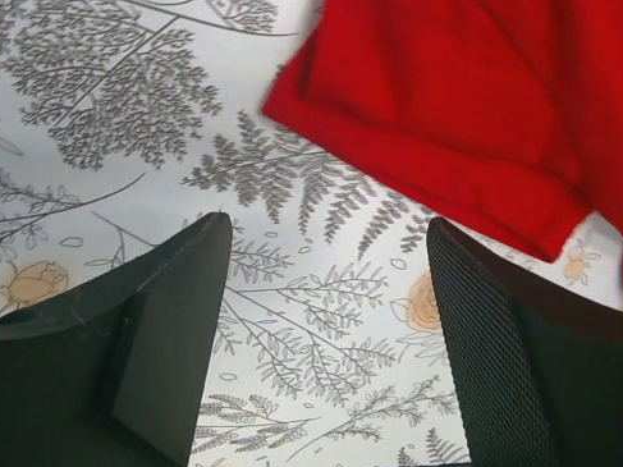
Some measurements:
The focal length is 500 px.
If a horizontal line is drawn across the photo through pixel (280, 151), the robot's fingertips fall below it.
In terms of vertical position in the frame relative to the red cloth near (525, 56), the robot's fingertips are further down.
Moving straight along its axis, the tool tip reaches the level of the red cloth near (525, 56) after 2.7 inches.
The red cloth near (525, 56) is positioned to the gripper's right.
